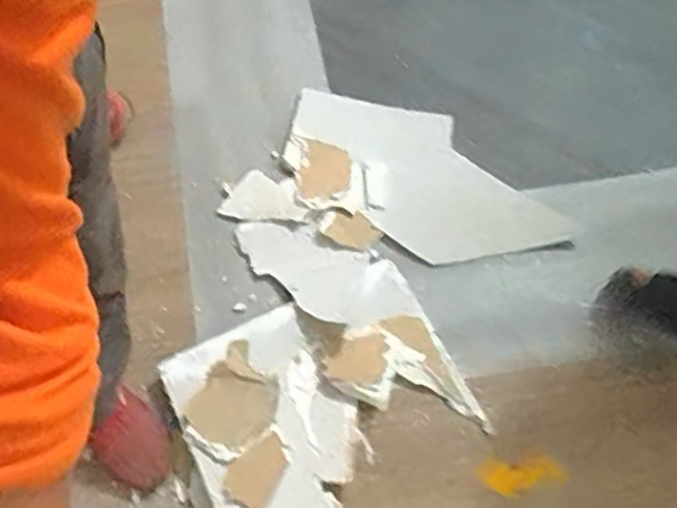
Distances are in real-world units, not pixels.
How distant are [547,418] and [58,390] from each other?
0.959m

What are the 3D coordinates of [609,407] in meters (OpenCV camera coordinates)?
(0.411, 0.233, 1.134)

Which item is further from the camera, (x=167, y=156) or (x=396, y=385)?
(x=167, y=156)

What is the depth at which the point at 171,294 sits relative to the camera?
115.1 centimetres

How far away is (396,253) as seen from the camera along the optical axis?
1187mm

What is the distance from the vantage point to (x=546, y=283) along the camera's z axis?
3.939 feet

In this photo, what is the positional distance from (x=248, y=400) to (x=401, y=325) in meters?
0.270

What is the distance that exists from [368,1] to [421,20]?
124 mm

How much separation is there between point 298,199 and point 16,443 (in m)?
0.934

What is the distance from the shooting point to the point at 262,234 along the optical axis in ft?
3.868

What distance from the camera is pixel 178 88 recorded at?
1272mm

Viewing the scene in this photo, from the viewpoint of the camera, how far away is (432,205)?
1.225 meters

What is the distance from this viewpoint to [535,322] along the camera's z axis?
116.5 centimetres

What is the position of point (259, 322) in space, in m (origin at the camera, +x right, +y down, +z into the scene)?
(-0.129, 0.110, 1.117)

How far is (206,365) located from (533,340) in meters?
0.520

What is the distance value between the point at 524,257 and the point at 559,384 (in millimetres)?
216

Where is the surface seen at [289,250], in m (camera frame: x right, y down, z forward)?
(-0.083, -0.006, 1.158)

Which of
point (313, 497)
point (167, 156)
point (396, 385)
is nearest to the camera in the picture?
point (313, 497)

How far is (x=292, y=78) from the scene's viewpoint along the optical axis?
4.338 feet

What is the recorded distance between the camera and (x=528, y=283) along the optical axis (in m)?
1.198

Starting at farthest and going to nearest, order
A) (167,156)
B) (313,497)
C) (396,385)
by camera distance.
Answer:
(167,156), (396,385), (313,497)

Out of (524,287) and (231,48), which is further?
(231,48)

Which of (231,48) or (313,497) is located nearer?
(313,497)
